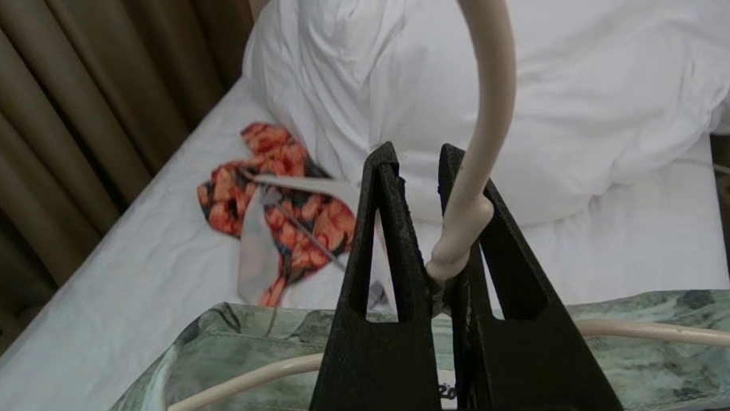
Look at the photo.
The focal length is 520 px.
### Point (125, 189) — depth? No need to be exact. Write numbers in words.
One hundred eighty-two centimetres.

### How far is point (145, 14) from me, looking through this camera? No need to be exact. Write numbers in words.
One hundred eighty-four centimetres.

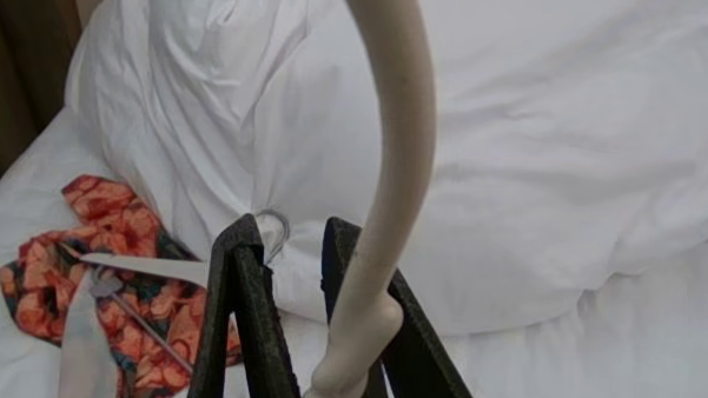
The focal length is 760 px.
### The orange-red garment @ (165, 305) — depth? No need to be exact. Write numbers in words.
One hundred centimetres.

### How far is point (143, 144) from me, looking through this camera? No need to be exact. Write numbers in words.
One hundred thirteen centimetres.

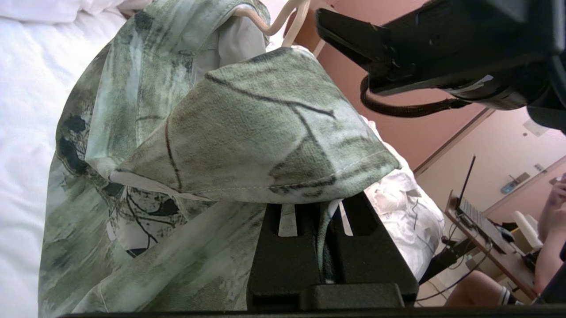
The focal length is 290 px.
### The laptop @ (473, 215) — depth? No need to be exact. Write numbers in words.
One hundred seventeen centimetres.

### How far is the bench @ (499, 251) from me, looking through this camera? No need to be exact. Write numbers in words.
One hundred one centimetres.

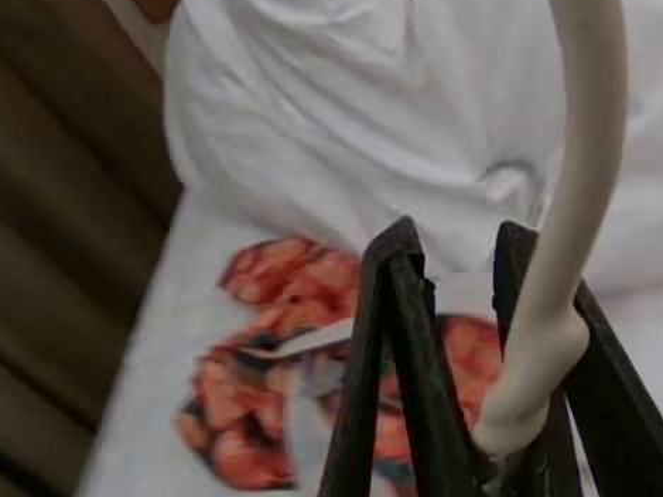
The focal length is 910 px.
### Point (9, 160) — depth? No need to be exact. Write numbers in words.
One hundred seventy-eight centimetres.

### How far is point (471, 24) from me, looking through this camera? No need to be exact. Write numbers in words.
Seventy-three centimetres.

